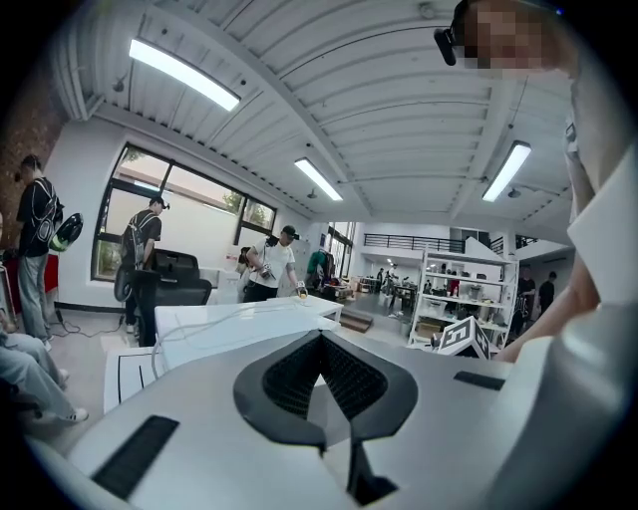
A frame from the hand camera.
Subtracting the depth of the point at x=211, y=359 from that of the point at x=354, y=234 gives 497 cm.
The distance from the camera to the point at x=321, y=117 is 137 cm.
Checking the point at x=384, y=310 against the point at x=346, y=233, the one with less depth is the point at x=384, y=310.
Given the point at x=210, y=239 and the point at x=355, y=156, the farther one from the lens is the point at x=210, y=239.
The point at x=210, y=239 lies at a distance from the point at x=321, y=117 of about 288 cm.
